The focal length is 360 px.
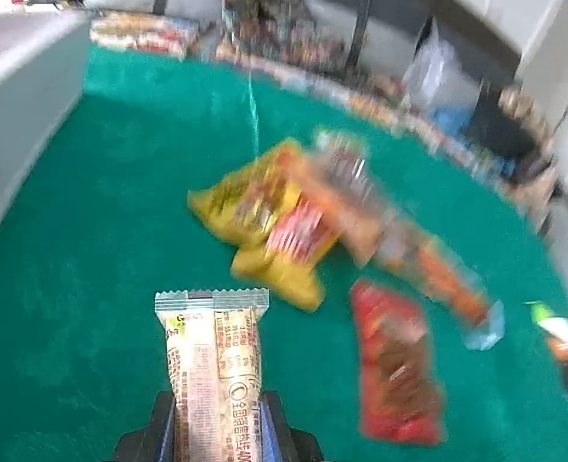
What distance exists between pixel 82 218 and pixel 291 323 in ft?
0.54

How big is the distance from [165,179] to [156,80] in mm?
231

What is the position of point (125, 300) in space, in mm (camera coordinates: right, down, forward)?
(-95, 40, 200)

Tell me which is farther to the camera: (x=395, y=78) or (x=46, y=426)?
(x=395, y=78)

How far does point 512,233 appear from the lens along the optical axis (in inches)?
23.90

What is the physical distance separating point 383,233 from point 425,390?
16.3cm

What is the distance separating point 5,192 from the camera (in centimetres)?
20.2

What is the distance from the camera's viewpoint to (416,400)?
0.23m

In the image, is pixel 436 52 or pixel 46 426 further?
pixel 436 52

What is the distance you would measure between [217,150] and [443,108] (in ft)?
4.36

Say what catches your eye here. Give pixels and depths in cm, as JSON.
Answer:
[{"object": "long beige snack bar", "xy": [217, 423], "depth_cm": 9.8}, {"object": "yellow packs", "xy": [264, 217], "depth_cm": 28.3}]

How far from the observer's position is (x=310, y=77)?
990 mm

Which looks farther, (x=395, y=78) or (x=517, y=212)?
(x=395, y=78)

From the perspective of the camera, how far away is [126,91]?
0.39m

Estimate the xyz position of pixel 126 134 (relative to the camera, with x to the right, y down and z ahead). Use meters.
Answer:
(-0.147, -0.101, 0.326)

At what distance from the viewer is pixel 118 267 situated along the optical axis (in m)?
0.21

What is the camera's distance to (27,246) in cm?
19.6

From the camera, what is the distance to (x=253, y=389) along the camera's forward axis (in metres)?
0.11
